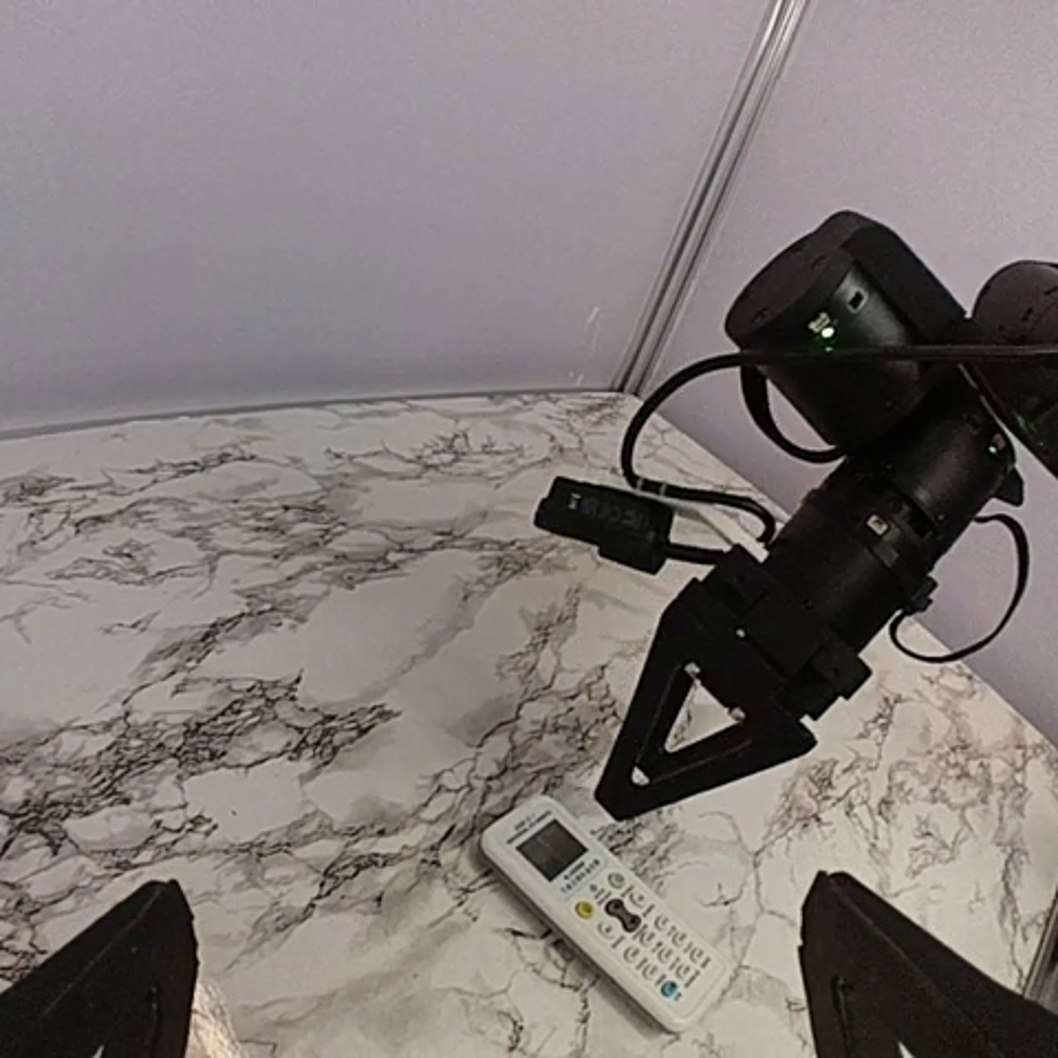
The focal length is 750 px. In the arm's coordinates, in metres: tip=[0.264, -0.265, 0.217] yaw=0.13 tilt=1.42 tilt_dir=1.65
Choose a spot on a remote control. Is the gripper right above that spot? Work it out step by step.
Remote control: at (552, 860)
Spot straight below the gripper: below the image
Gap right in the image ~ 0.088 m
Gap up in the image ~ 0.139 m
Image right, in the arm's axes = (cos(yaw), sin(yaw)) = (cos(0.13), sin(0.13)) = (0.992, 0.130)
Image up, in the arm's axes = (-sin(yaw), cos(yaw)) = (-0.130, 0.992)
Move = gap right * image right + gap up * image up = 0.088 * (0.992, 0.130) + 0.139 * (-0.130, 0.992) = (0.069, 0.149) m
New position = tip + move = (0.264, -0.265) + (0.069, 0.149) = (0.333, -0.116) m
Distance to move = sqrt(0.069**2 + 0.149**2) = 0.164 m
Lined up (within 0.02 m)? 0.164 >= 0.02, so no
